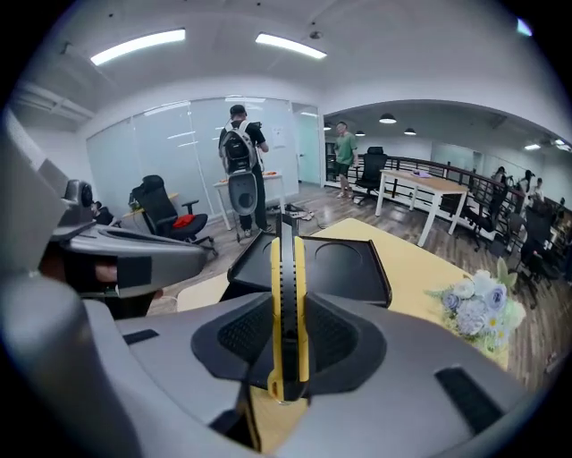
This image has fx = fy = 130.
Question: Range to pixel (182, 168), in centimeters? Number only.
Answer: 199.6

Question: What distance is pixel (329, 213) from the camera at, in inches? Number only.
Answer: 89.8

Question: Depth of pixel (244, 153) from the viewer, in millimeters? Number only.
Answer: 1200

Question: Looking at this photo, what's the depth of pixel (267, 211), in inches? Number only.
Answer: 93.6

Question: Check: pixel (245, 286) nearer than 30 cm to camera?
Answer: yes

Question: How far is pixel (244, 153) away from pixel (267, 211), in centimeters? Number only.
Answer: 125.9

